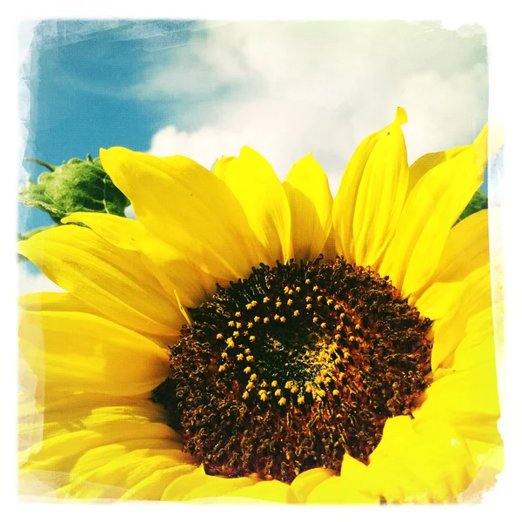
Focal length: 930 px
From the camera, how far is the dark brown disc florets? Tell me briefly.
Answer: The range from the camera to the dark brown disc florets is 14.3in.
Along the viewing direction, how far away is the yellow petal at (x=432, y=216)? Tell me briefly.
Answer: Seen from the camera, the yellow petal at (x=432, y=216) lies at a depth of 13.8in.
What is the depth value of the sunflower? Tell me briefly.
Answer: From where the picture was taken, the sunflower is about 14.6in away.
